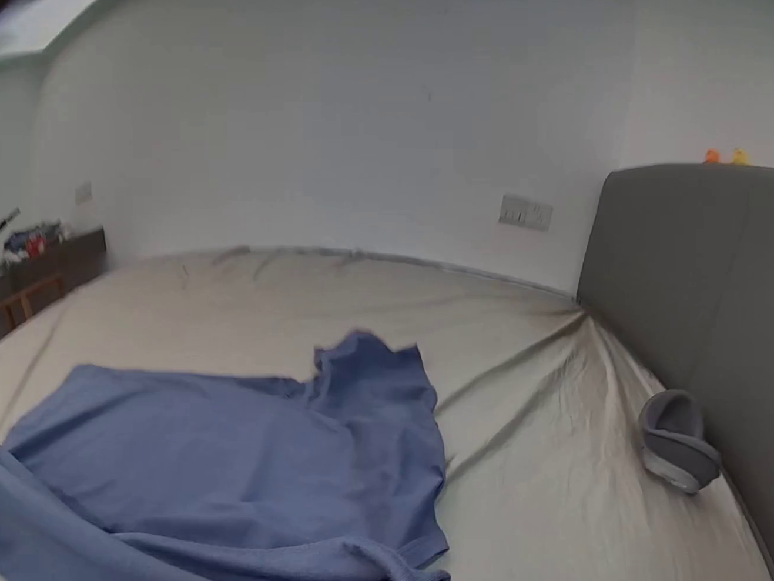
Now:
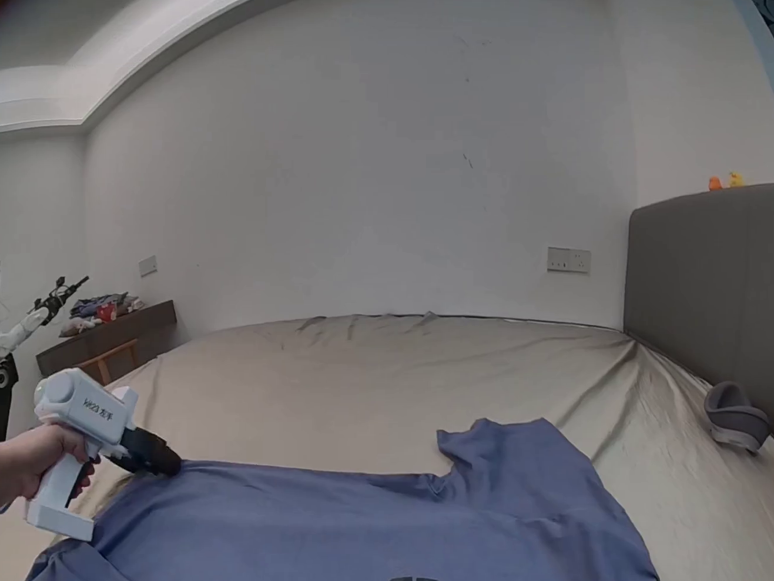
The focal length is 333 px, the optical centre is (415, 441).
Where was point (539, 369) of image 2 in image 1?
[444, 333]
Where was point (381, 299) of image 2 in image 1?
[309, 233]
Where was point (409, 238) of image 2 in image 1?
[348, 168]
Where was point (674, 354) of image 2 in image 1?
[624, 336]
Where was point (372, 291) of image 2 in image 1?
[301, 224]
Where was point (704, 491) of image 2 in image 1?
[600, 550]
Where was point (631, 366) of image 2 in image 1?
[565, 343]
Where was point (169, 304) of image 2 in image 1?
[100, 232]
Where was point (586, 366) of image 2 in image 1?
[506, 336]
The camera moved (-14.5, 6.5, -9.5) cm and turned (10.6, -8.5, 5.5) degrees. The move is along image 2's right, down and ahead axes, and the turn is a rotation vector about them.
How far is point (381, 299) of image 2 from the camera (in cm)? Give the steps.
Same point in image 1: (309, 233)
Lens distortion: too large to triangulate
Depth by eye ≈ 132.3 cm
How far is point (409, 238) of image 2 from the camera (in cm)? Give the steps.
Same point in image 1: (348, 168)
Lens distortion: too large to triangulate
Depth by eye ≈ 117.4 cm
